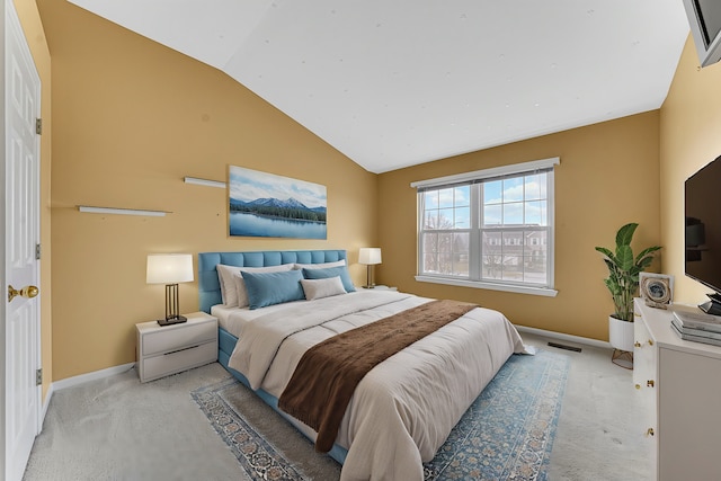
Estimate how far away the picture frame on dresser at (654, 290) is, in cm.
229.7
